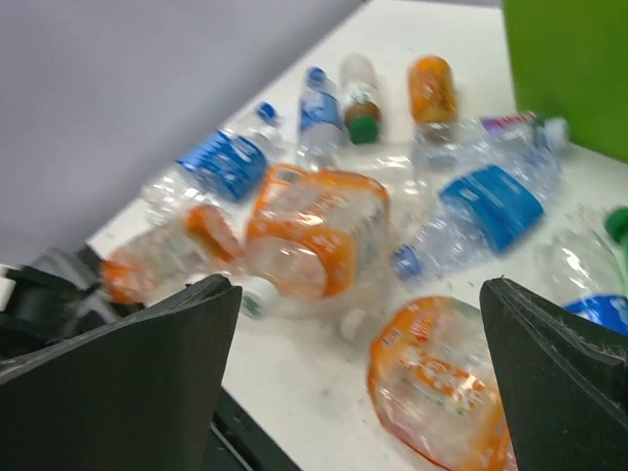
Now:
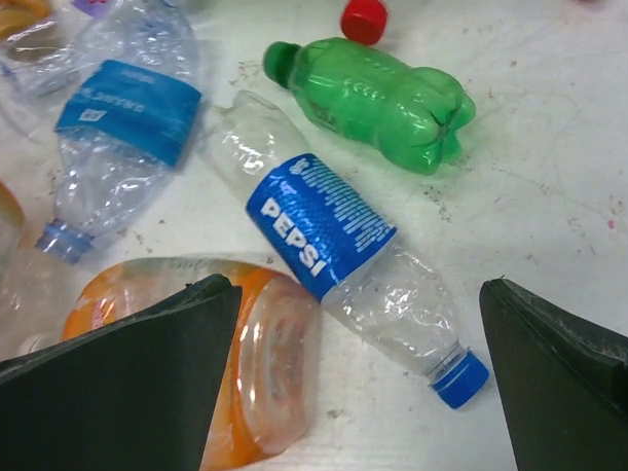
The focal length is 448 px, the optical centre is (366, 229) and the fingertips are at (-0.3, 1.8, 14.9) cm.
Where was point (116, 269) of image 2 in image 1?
[442, 299]
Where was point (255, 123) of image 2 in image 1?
[593, 255]
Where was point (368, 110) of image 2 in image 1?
out of view
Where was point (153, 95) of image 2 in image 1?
[513, 200]
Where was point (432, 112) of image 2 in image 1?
out of view
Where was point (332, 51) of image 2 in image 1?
out of view
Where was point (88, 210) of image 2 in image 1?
[432, 251]
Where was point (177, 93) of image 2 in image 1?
[529, 206]
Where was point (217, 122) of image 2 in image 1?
[561, 241]
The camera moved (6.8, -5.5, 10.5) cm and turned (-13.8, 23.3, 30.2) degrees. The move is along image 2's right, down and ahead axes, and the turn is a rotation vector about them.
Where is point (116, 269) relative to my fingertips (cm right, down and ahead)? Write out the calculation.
Same point in image 1: (442, 299)
Lens distortion: small
Without the rotation = (442, 299) rotated by (13.8, -23.3, -30.2) degrees = (261, 194)
Disparity in x = 261 - 116 = 145 px
Pixels from centre = 261 - 366 = -105 px
Depth = (focal length × move right - pixels from centre × move ahead) / disparity = (448 × 6.8 - (-105) × 10.5) / 145 = (3046.4 - (-1102.5)) / 145 = 4148.9 / 145 = 28.6 cm
Right of the camera = (x - centre x) × depth / focal length = (116 - 366) × 28.6 / 448 = -16.0 cm
Down from the camera = (y - centre y) × depth / focal length = (269 - 229) × 28.6 / 448 = 2.6 cm
Offset = (right, down, depth) - fingertips = (-16.0, 2.6, 28.6) - (-0.3, 1.8, 14.9) = (-15.7, 0.8, 13.7) cm
Between the fingers? no
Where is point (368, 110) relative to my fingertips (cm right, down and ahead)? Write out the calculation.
Same point in image 1: out of view, so can't triangulate
Depth by eye ≈ 26.0 cm
Right of the camera = (x - centre x) × depth / focal length = (368 - 366) × 26.0 / 448 = 0.1 cm
Down from the camera = (y - centre y) × depth / focal length = (110 - 229) × 26.0 / 448 = -6.9 cm
Offset = (right, down, depth) - fingertips = (0.1, -6.9, 26.0) - (-0.3, 1.8, 14.9) = (0.4, -8.7, 11.1) cm
Between the fingers? no
